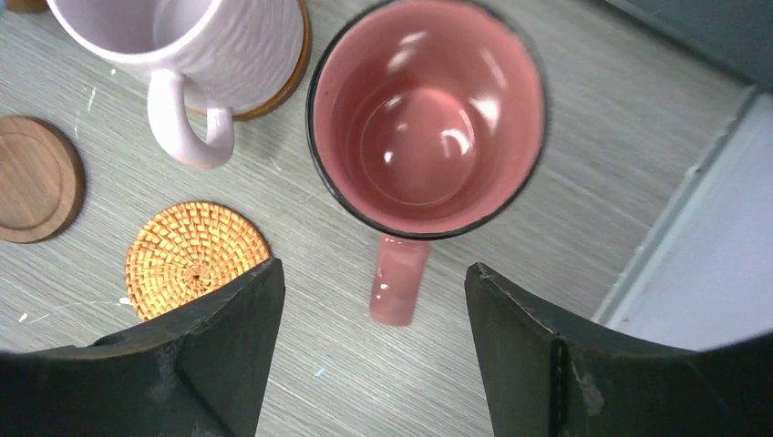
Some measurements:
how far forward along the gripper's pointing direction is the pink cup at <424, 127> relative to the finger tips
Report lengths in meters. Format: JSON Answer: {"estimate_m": 0.116}
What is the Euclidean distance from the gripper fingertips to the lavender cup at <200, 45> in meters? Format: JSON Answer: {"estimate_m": 0.127}
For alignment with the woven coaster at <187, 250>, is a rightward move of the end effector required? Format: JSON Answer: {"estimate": false}
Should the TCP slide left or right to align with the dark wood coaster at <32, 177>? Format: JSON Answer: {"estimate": "left"}
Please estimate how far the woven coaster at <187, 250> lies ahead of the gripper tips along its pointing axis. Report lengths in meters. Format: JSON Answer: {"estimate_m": 0.079}
